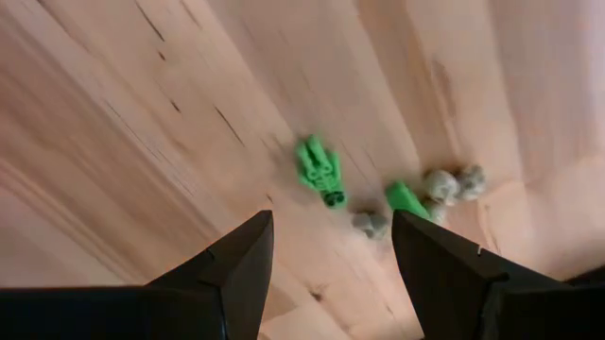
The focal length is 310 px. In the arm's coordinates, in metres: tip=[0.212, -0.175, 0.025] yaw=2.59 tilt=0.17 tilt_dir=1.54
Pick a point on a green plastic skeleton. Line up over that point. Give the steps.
Green plastic skeleton: pixel (318, 161)
Going straight down, the gripper lands at: (327, 180)
Error right in the picture ≈ -0.004 m
Error up in the picture ≈ 0.008 m
Picture right, in the arm's axes = (cos(yaw), sin(yaw)) = (cos(2.59), sin(2.59)) = (-0.852, 0.524)
Picture up, in the arm's axes = (-sin(yaw), cos(yaw)) = (-0.524, -0.852)
Move = error right · picture right + error up · picture up = -0.004 · (-0.852, 0.524) + 0.008 · (-0.524, -0.852) = (-0.001, -0.009) m
Goal = tip + move = (0.212, -0.175) + (-0.001, -0.009) = (0.211, -0.184) m
Length of the move = √((-0.001)² + (-0.009)²) = 0.009 m
Lined up before the move (within 0.02 m)? 0.009 < 0.02, so yes
